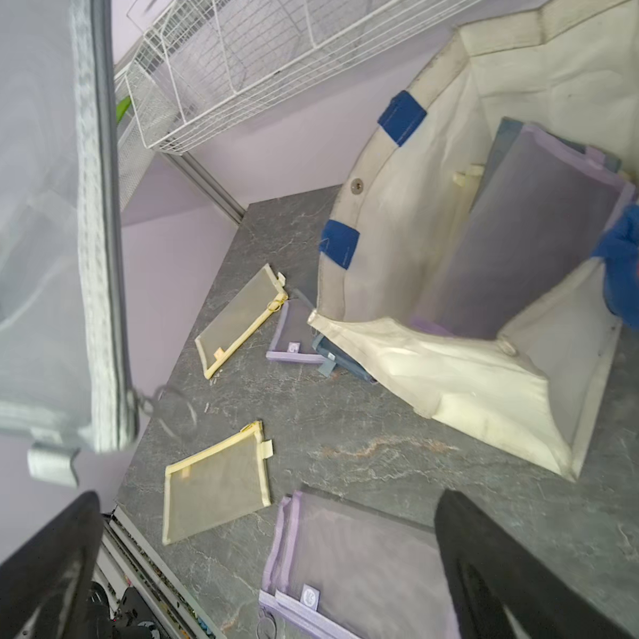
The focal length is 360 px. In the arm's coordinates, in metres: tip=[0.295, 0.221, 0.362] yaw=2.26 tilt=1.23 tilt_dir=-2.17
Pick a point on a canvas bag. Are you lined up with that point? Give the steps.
Canvas bag: at (597, 70)
Where the gripper would land if it went straight down: (519, 586)
Offset right in the image ≈ 0.196 m
Offset up in the image ≈ 0.292 m
Image right, in the arm's axes = (cos(yaw), sin(yaw)) = (cos(2.26), sin(2.26)) = (-0.636, 0.772)
Image up, in the arm's axes = (-sin(yaw), cos(yaw)) = (-0.772, -0.636)
Move = offset right × image right + offset up × image up = 0.196 × (-0.636, 0.772) + 0.292 × (-0.772, -0.636) = (-0.350, -0.034) m
New position = tip + move = (0.295, 0.221) + (-0.350, -0.034) = (-0.055, 0.187) m
Distance to move = √((-0.350)² + (-0.034)²) = 0.352 m
Lined up (within 0.02 m)? 0.352 ≥ 0.02, so no
